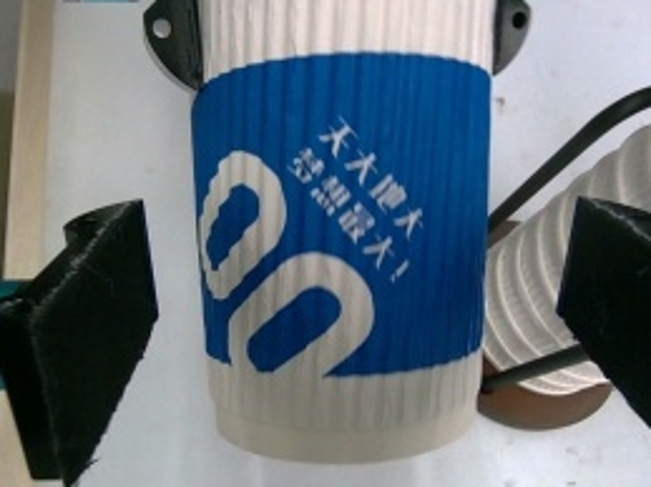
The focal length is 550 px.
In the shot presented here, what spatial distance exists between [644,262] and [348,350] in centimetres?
4.6

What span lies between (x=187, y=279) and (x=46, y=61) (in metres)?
0.138

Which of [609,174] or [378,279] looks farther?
[609,174]

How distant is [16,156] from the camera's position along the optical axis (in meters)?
0.248

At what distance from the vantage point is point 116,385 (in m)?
0.087

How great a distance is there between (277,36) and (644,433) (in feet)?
0.918

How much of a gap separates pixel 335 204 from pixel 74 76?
0.784 feet

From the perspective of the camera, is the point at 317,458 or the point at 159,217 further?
the point at 159,217

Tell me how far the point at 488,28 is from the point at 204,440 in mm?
182

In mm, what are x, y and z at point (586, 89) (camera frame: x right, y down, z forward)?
(178, -106, 379)

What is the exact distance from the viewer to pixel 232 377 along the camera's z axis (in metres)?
0.098

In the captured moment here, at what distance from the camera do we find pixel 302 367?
0.298 feet

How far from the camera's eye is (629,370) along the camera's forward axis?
8.5 centimetres

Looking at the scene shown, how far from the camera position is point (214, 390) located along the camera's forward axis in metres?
0.104

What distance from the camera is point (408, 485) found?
0.751ft

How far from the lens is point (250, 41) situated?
0.289 ft

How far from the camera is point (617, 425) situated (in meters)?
0.269

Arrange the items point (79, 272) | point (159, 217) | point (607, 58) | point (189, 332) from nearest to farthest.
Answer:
1. point (79, 272)
2. point (189, 332)
3. point (159, 217)
4. point (607, 58)

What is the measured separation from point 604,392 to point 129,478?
0.216m

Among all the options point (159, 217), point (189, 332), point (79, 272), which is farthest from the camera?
point (159, 217)

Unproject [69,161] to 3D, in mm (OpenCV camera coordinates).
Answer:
(-120, -38, 252)

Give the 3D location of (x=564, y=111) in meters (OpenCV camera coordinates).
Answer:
(0.156, -0.086, 0.362)

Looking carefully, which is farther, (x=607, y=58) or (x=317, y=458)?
(x=607, y=58)
